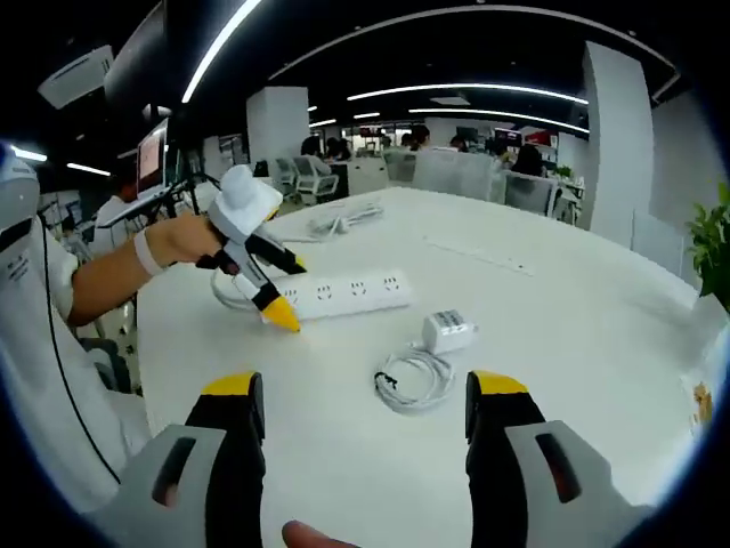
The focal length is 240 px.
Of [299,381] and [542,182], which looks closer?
[299,381]

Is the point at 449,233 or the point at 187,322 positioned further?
the point at 449,233

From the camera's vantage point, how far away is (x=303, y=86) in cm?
387.5

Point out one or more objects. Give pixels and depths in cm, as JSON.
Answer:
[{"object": "charger", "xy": [448, 331], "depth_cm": 22.9}, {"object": "strip", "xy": [342, 295], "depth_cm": 30.6}]

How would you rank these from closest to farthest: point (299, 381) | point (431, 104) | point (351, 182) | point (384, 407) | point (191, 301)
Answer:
point (384, 407), point (299, 381), point (191, 301), point (351, 182), point (431, 104)

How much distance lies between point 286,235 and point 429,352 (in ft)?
1.545

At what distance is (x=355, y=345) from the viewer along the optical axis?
26.1 cm

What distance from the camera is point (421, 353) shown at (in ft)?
0.795

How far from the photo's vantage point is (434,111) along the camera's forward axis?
4.258 metres

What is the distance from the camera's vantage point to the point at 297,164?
3.172m

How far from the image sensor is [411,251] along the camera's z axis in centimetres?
47.4

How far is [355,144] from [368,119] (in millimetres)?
733

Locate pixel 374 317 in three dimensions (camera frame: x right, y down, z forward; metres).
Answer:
(0.013, 0.058, 0.303)

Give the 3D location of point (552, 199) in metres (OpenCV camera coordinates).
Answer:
(1.357, -0.527, 1.290)

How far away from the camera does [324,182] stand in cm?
309.0

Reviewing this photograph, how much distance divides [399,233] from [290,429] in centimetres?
48.3

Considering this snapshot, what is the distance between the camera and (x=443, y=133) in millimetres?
4465

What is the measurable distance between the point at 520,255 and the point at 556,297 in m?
0.162
